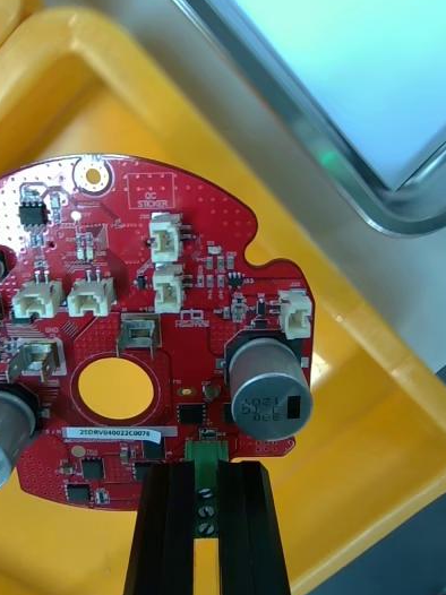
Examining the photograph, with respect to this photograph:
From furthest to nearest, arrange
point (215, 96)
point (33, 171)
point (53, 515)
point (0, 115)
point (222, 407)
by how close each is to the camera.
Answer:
point (53, 515) → point (215, 96) → point (0, 115) → point (222, 407) → point (33, 171)

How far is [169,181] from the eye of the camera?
0.308ft

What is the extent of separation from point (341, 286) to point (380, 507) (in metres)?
0.15

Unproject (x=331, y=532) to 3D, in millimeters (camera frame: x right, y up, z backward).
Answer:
(66, -143, -282)

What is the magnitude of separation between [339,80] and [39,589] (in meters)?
0.40

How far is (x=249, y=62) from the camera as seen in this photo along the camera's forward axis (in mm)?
194

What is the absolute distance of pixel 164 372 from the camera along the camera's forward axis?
112 mm

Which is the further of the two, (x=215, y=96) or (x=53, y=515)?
(x=53, y=515)

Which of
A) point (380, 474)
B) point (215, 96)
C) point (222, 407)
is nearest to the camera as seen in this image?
point (222, 407)

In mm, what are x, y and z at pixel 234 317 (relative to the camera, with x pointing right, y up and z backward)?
(3, -5, -107)

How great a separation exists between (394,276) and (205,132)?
16.5 centimetres

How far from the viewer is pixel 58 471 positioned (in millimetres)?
122

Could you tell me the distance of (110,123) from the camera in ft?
0.71

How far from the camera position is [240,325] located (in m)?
0.11

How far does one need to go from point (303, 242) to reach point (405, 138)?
10.6 cm

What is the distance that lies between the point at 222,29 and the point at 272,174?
3.00 inches

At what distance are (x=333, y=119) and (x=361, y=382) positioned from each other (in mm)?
170

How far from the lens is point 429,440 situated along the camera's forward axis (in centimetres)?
26.8

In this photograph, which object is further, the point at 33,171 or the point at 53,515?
the point at 53,515

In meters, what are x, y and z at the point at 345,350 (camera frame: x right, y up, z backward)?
(0.079, -0.033, -0.291)

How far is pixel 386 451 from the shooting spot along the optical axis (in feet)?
0.95

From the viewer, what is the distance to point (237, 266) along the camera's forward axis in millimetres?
103
